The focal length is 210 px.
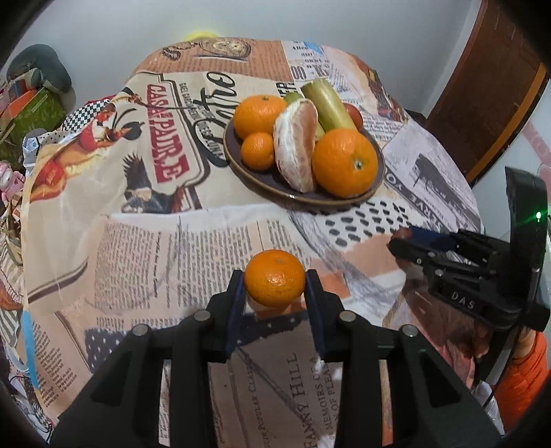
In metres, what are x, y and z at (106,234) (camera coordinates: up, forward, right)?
(-0.012, 0.153, -0.160)

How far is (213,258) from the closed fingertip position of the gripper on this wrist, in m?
0.059

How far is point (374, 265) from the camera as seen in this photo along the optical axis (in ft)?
0.570

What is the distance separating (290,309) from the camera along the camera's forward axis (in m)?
0.149

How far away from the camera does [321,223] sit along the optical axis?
19.5 centimetres

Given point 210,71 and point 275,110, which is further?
point 210,71

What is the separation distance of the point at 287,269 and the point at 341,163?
104 millimetres

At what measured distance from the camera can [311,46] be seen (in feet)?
1.407

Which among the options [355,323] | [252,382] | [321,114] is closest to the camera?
[355,323]

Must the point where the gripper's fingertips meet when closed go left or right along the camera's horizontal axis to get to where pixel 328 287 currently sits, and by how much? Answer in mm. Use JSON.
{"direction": "right", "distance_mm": 42}

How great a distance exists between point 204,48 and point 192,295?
506 millimetres

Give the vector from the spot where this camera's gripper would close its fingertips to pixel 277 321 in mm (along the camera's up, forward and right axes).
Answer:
(-38, 12, 1)

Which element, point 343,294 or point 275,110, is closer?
point 343,294

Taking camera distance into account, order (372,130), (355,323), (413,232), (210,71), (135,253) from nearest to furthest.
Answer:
1. (355,323)
2. (135,253)
3. (413,232)
4. (372,130)
5. (210,71)

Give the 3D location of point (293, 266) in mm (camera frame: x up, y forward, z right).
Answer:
(-23, 109, 9)

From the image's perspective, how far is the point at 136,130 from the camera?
210 millimetres

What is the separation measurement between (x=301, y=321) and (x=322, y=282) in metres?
0.037

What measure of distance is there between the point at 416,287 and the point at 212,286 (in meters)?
0.184

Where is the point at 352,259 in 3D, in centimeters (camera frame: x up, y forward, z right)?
(-3.3, 17.5, 6.7)

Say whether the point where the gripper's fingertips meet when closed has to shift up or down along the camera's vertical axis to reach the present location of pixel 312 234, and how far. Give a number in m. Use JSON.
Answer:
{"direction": "up", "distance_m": 0.024}

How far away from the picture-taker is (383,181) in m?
0.242

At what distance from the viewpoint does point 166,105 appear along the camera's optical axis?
27.2cm

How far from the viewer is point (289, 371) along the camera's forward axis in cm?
12.1

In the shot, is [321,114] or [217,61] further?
[217,61]

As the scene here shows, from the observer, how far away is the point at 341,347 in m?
0.065

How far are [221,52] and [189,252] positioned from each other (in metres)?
0.462

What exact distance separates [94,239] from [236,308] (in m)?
0.172
